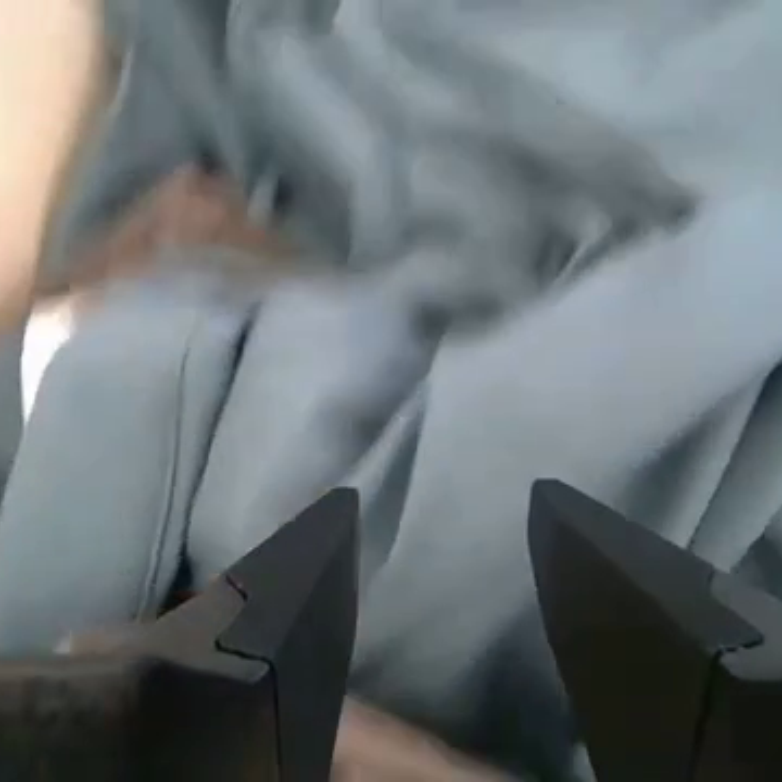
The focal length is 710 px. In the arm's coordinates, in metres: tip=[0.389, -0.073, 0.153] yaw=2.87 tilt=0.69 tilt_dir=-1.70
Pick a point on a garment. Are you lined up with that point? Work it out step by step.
Garment: at (702, 257)
Where the gripper would land if it went straight down: (457, 543)
Offset right in the image ≈ 0.050 m
Offset up in the image ≈ 0.052 m
Image right, in the arm's axes = (cos(yaw), sin(yaw)) = (cos(2.87), sin(2.87)) = (-0.963, 0.268)
Image up, in the arm's axes = (-sin(yaw), cos(yaw)) = (-0.268, -0.963)
Move = offset right × image right + offset up × image up = 0.050 × (-0.963, 0.268) + 0.052 × (-0.268, -0.963) = (-0.062, -0.037) m
Target = tip + move = (0.389, -0.073) + (-0.062, -0.037) = (0.327, -0.110) m
Length of the move = √((-0.062)² + (-0.037)²) = 0.072 m
Lined up (within 0.02 m)? 0.072 ≥ 0.02, so no
